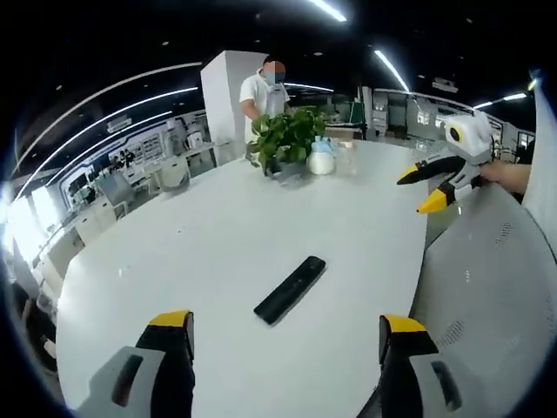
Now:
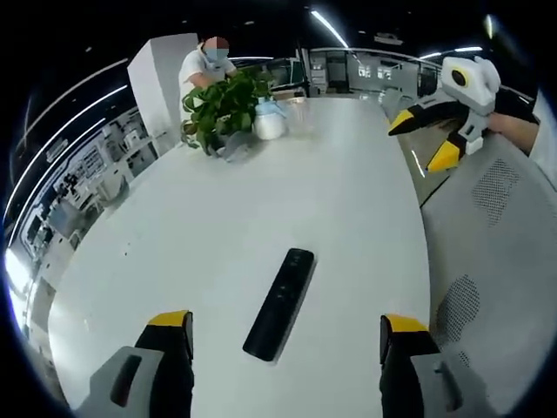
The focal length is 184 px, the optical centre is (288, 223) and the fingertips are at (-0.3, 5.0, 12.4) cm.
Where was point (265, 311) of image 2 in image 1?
[279, 290]
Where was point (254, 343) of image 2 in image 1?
[265, 309]
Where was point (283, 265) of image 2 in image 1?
[301, 265]
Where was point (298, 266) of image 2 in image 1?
[315, 269]
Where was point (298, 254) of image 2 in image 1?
[316, 261]
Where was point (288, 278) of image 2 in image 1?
[304, 275]
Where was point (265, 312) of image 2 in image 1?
[279, 291]
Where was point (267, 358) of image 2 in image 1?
[270, 321]
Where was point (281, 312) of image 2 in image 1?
[291, 294]
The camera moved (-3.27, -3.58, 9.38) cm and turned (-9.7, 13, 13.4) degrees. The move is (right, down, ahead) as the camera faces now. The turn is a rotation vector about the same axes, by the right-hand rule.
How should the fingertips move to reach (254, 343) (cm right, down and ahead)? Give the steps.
Same point in image 1: (265, 309)
Lens distortion: too large to triangulate
Depth by eye ≈ 17.3 cm
Right of the camera ≈ -3.8 cm
Down from the camera ≈ 13.4 cm
Offset = (right, down, depth) - fingertips = (-3.8, 13.4, 17.3) - (-0.3, 5.0, 12.4) = (-3.5, 8.4, 4.9) cm
Between the fingers? no
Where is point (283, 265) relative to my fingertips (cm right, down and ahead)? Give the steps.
Same point in image 1: (301, 265)
Lens distortion: small
Corrected for the turn = (301, 265) rotated by (9.7, -13, -13.4) degrees = (265, 234)
Shift in y = 234 - 265 = -31 px
Pixels from centre = 234 - 223 = 11 px
Depth = (focal length × move down - pixels from centre × move ahead) / shift = (184 × (-3.58) - 11 × 9.38) / (-31) = (-658.72 - 103.18) / (-31) = -761.9 / (-31) = 24.6 cm
Right of the camera = (x - centre x) × depth / focal length = (283 - 288) × 24.6 / 184 = -0.7 cm
Down from the camera = (y - centre y) × depth / focal length = (265 - 223) × 24.6 / 184 = 5.6 cm
Offset = (right, down, depth) - fingertips = (-0.7, 5.6, 24.6) - (-0.3, 5.0, 12.4) = (-0.4, 0.6, 12.2) cm
Between the fingers? no
